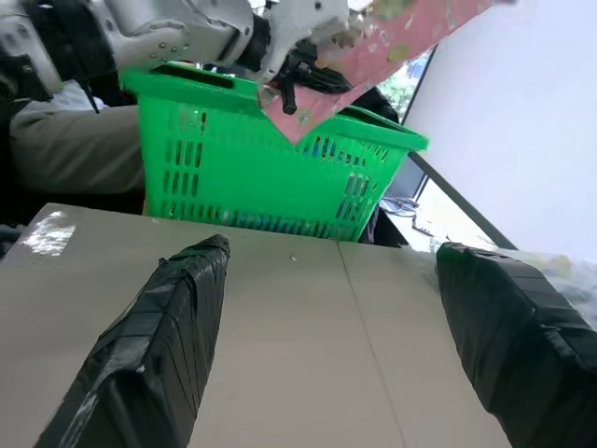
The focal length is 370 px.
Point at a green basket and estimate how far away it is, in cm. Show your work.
Location: (220, 167)
Opposite edges: (141, 136), (389, 183)
Size in pixels = sqrt((389 - 141)^2 + (183 - 136)^2) = 252 px
True size: about 32.5 cm
Depth = focal length * true size / size in pixels = 370 * 32.5 / 252 = 47.7 cm
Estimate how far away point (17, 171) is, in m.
0.843
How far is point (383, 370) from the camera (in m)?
0.360
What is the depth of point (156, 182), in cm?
45.3
